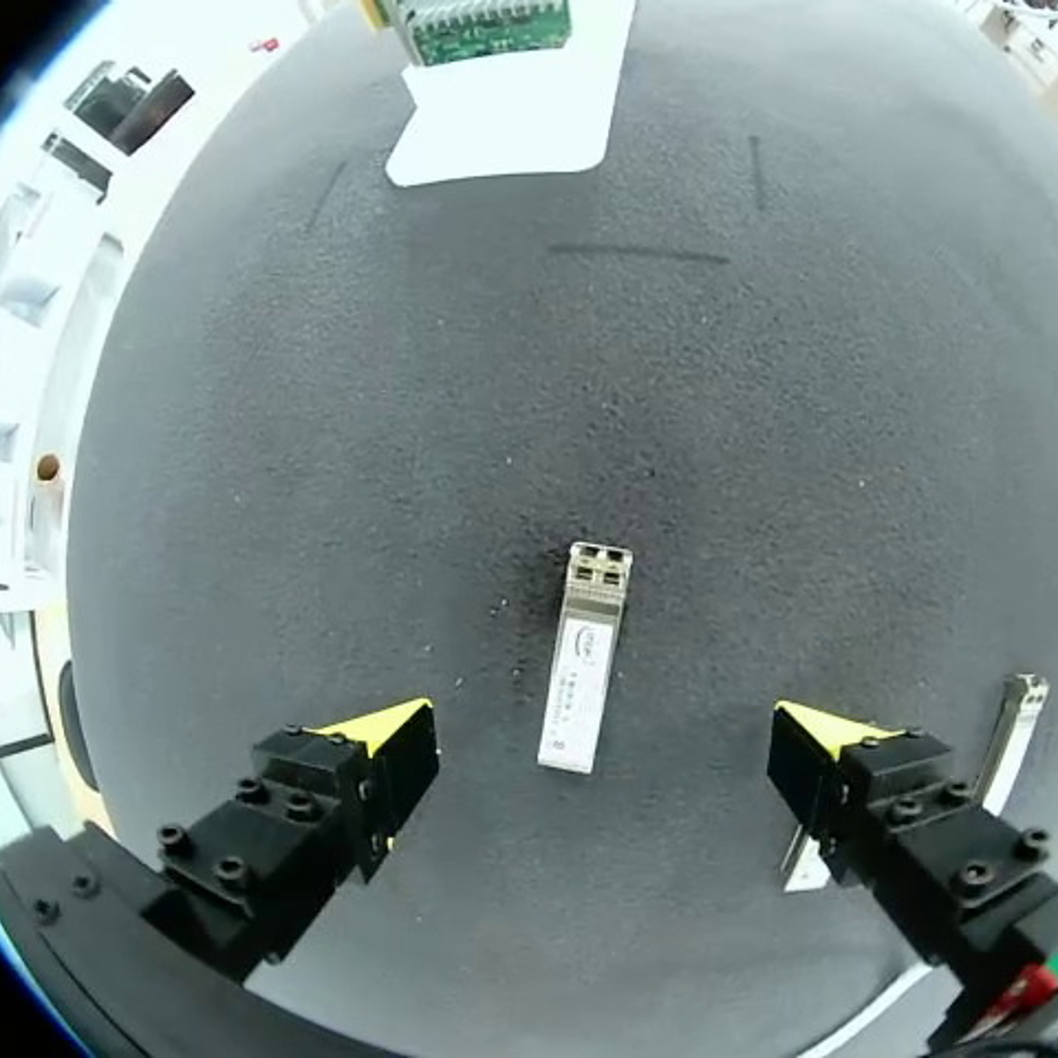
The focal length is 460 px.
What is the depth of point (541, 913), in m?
0.111
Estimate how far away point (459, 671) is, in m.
0.115
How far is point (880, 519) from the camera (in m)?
0.112
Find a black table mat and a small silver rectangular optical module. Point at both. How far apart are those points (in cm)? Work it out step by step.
Black table mat: at (803, 397), depth ≈ 11.4 cm
Small silver rectangular optical module: at (580, 662), depth ≈ 10.7 cm
Gap in the image plane ≈ 9.0 cm
Depth gap = 11.4 - 10.7 = 0.7 cm
Straight-line distance = √(gap in the image plane² + depth gap²) = √(9.0² + 0.7²) = 9.0 cm
